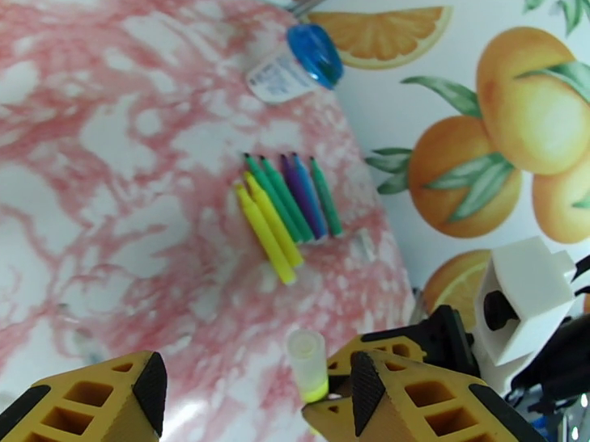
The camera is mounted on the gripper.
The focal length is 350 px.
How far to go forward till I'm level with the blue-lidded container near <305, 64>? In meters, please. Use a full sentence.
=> Counting only the direction the gripper points, the blue-lidded container near <305, 64> is ahead of the jaw tips by 0.349 m.
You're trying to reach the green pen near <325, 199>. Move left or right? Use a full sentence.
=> With the gripper as reference, the green pen near <325, 199> sits to the right.
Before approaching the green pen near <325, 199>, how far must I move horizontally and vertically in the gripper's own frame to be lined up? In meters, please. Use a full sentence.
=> The sideways and vertical offset from the gripper's axis to the green pen near <325, 199> is 0.094 m to the right and 0.136 m down.
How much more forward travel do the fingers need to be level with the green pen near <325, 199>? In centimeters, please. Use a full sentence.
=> The fingertips would come level with the green pen near <325, 199> after a forward move of 37.4 cm.
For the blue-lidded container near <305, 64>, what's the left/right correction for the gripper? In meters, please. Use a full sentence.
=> The TCP must translate sideways to align with the blue-lidded container near <305, 64>, by 0.053 m to the right.
